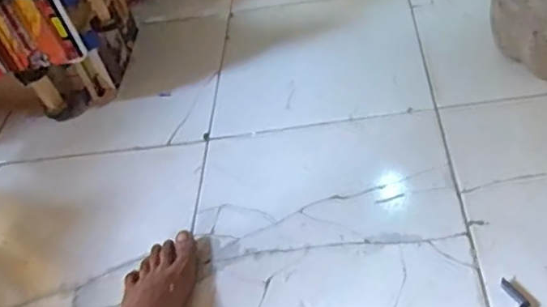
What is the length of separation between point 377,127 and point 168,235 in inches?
14.37

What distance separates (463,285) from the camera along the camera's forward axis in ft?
2.274

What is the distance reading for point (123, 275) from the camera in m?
0.834

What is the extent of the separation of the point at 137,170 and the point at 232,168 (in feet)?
0.555

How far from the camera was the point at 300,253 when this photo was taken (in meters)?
0.792

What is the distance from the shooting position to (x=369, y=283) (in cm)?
73.3

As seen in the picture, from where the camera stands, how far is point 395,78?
39.10 inches

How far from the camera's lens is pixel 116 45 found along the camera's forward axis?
115.1 cm

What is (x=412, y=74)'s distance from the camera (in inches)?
38.86

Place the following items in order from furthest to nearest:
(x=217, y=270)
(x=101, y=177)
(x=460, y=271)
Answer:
1. (x=101, y=177)
2. (x=217, y=270)
3. (x=460, y=271)

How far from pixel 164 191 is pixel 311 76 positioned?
33.5 centimetres

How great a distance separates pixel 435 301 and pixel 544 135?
1.067 ft

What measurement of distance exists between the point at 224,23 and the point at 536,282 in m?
0.829

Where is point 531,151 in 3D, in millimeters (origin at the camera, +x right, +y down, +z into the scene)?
(392, -2, 797)

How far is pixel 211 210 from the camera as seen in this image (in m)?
0.886

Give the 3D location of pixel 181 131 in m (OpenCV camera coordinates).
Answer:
(-0.152, -0.040, 1.015)

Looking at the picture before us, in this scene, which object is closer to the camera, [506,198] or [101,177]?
[506,198]

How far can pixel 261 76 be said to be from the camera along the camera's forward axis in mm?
1072

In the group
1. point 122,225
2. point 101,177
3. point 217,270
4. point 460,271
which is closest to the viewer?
point 460,271

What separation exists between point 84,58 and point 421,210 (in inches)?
24.81

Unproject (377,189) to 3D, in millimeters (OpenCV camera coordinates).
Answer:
(161, 54, 836)

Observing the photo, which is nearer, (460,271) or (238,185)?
(460,271)

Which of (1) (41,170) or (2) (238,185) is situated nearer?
(2) (238,185)
